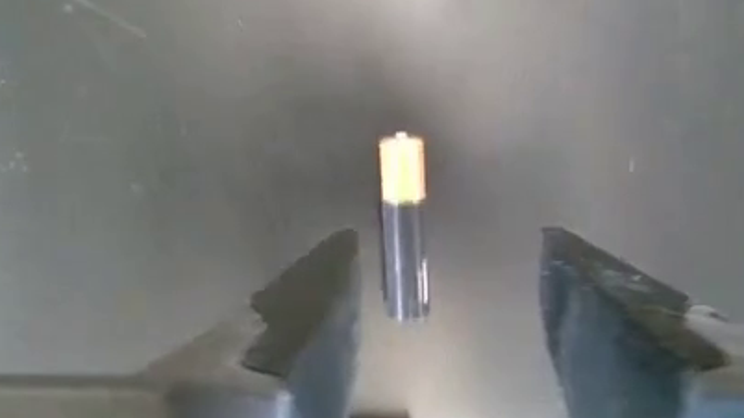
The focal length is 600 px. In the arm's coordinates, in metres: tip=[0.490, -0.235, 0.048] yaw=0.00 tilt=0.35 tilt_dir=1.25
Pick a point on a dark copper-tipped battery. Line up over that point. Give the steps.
Dark copper-tipped battery: pixel (406, 228)
Spot straight below the gripper: (414, 222)
Offset right in the picture ≈ -0.002 m
Offset up in the picture ≈ -0.002 m
Picture right, in the arm's axes = (cos(yaw), sin(yaw)) = (cos(0.00), sin(0.00)) = (1.000, 0.000)
Picture up, in the arm's axes = (-sin(yaw), cos(yaw)) = (0.000, 1.000)
Move = offset right * picture right + offset up * picture up = -0.002 * (1.000, 0.000) + (-0.002) * (0.000, 1.000) = (-0.002, -0.002) m
Target = tip + move = (0.490, -0.235) + (-0.002, -0.002) = (0.488, -0.237) m
Distance to move = sqrt((-0.002)^2 + (-0.002)^2) = 0.003 m
Lined up already (within 0.02 m)? 0.003 < 0.02, so yes
